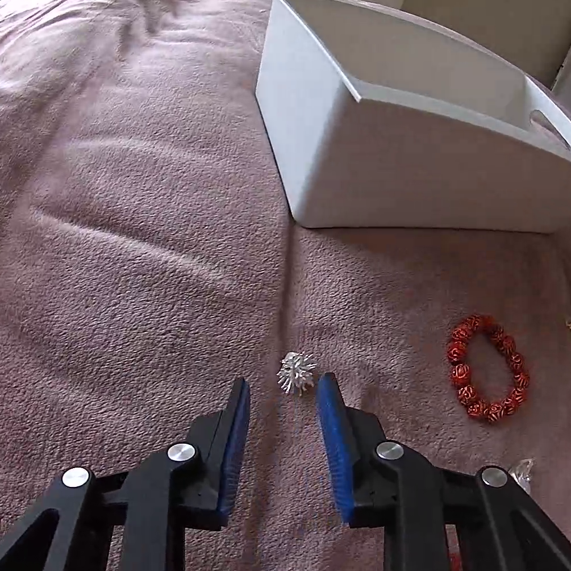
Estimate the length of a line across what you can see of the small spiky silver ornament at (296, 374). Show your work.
Actual size ≈ 2.0 cm
Edge pixels: (294, 393), (299, 352)
Size in pixels = √((299 − 294)² + (393 − 352)²) = 41 px
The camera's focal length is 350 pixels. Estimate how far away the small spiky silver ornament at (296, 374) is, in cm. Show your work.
Depth = focal length × actual size ÷ size in pixels = 350 × 2.0 ÷ 41 = 17.1 cm
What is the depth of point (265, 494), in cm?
13.3
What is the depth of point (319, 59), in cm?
13.5
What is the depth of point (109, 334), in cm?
14.1
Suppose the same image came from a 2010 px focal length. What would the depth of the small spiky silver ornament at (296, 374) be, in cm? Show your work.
Depth = focal length × actual size ÷ size in pixels = 2010 × 2.0 ÷ 41 = 98.0 cm
